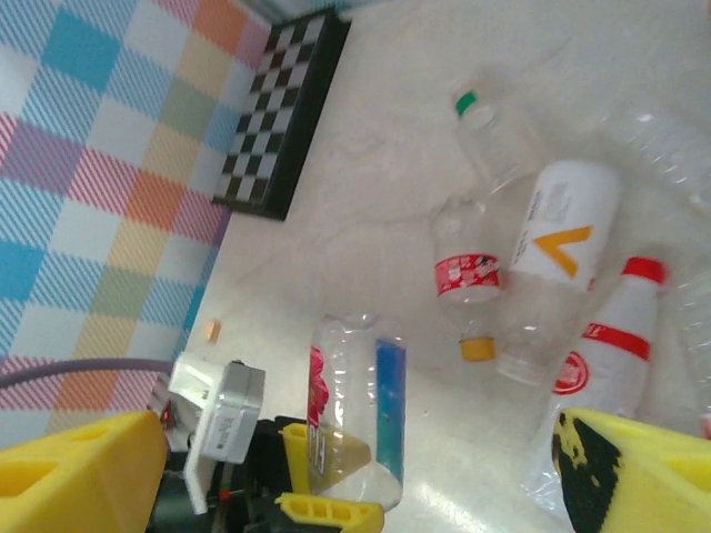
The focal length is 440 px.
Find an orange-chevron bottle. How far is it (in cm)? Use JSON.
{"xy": [576, 194], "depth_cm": 34.2}
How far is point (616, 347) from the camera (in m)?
0.318
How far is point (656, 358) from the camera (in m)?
0.336
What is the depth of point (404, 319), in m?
0.501
